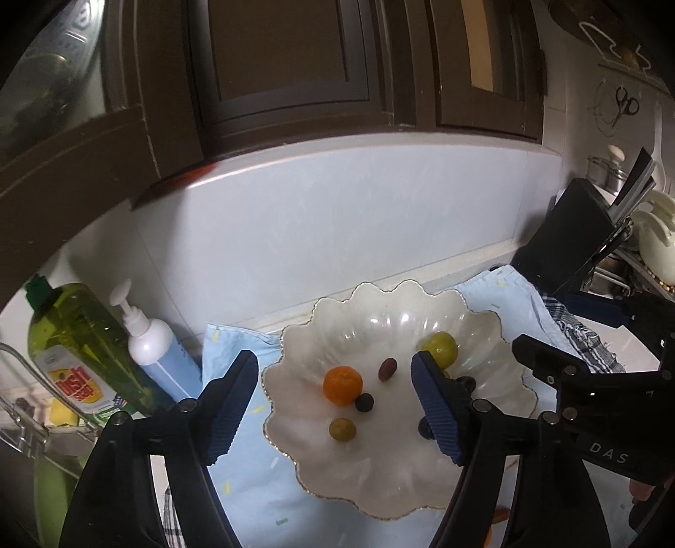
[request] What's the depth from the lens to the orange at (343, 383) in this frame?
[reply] 26.5 cm.
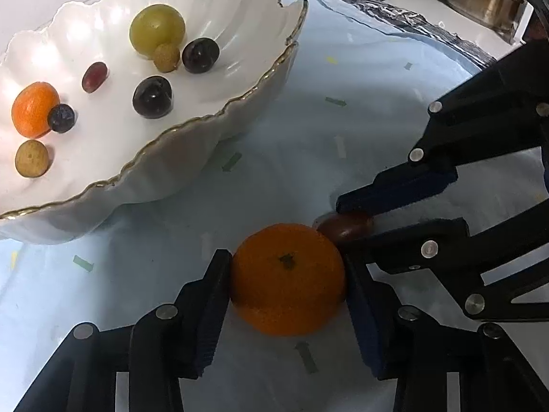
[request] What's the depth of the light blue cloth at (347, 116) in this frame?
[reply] 19.3 cm.
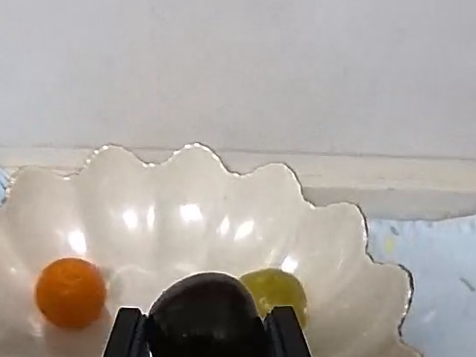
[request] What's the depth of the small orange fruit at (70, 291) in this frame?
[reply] 30.8 cm.
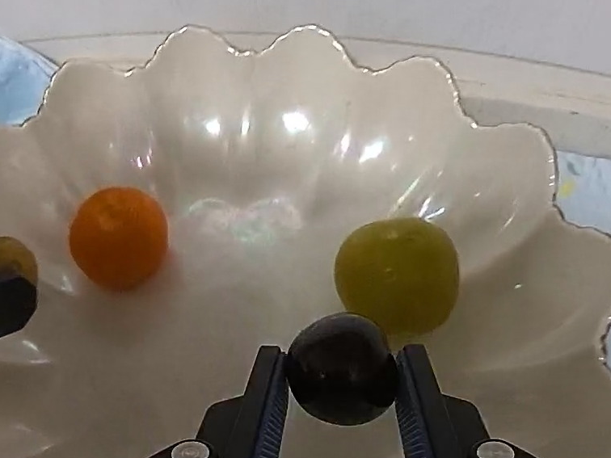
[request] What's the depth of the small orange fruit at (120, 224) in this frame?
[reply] 19.1 cm.
